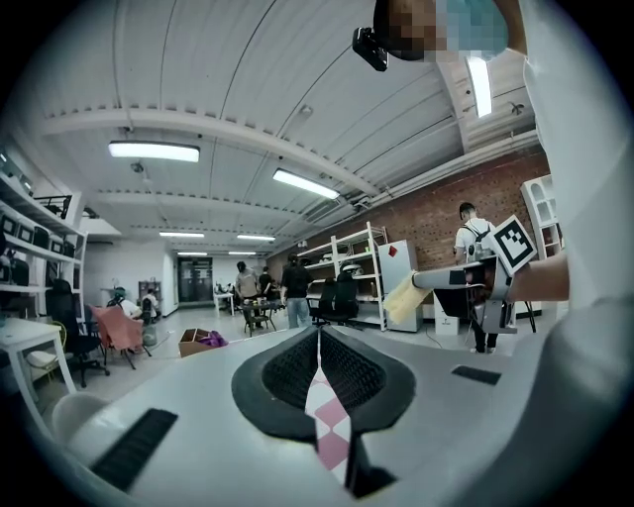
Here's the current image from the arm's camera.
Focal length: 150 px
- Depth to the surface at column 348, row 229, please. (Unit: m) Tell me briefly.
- Estimated at 3.92 meters.
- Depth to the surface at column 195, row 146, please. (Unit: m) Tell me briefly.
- Estimated at 1.17 meters.
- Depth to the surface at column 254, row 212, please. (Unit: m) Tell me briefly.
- Estimated at 3.40 meters.
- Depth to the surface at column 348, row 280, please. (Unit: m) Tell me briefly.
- Estimated at 2.85 meters.
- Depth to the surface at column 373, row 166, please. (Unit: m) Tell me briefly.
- Estimated at 2.40 meters.
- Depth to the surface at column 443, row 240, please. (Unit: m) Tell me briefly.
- Estimated at 2.19 meters.
